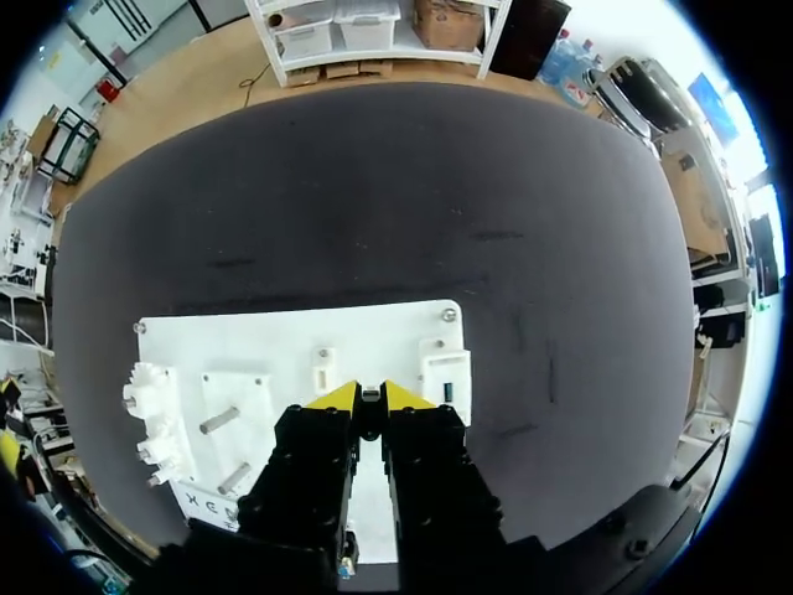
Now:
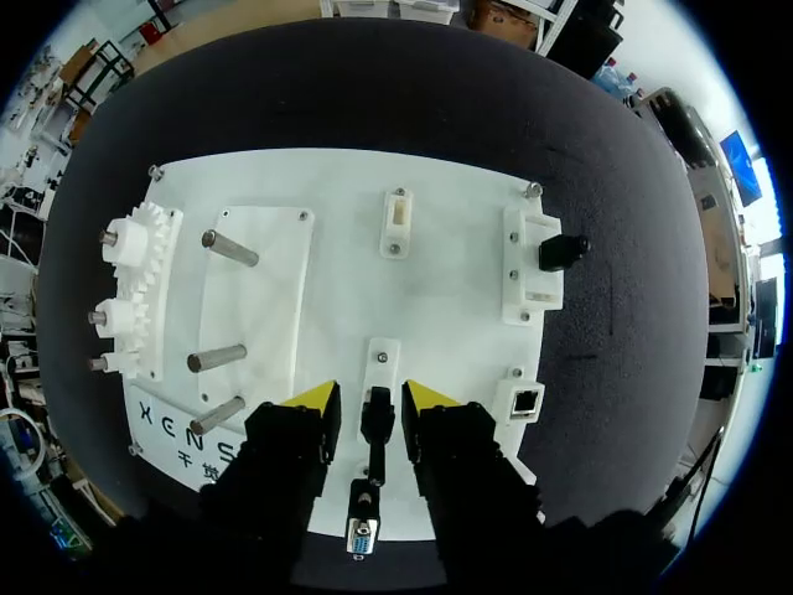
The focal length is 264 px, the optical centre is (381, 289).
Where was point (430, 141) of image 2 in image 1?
[349, 279]
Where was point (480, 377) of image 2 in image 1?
hidden
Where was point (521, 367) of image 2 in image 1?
hidden
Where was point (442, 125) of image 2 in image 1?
[359, 255]
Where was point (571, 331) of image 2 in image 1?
[504, 414]
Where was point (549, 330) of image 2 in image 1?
[479, 422]
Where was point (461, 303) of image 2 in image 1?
hidden
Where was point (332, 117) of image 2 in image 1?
[261, 267]
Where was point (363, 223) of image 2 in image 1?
[304, 378]
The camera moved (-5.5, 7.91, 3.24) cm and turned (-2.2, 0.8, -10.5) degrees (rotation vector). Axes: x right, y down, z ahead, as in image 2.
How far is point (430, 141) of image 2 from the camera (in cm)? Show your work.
Match in image 1: (349, 279)
Lens distortion: too large to triangulate
Depth ≈ 15.1 cm
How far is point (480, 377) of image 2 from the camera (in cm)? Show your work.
Match in image 1: hidden, so can't triangulate
Depth ≈ 13.1 cm
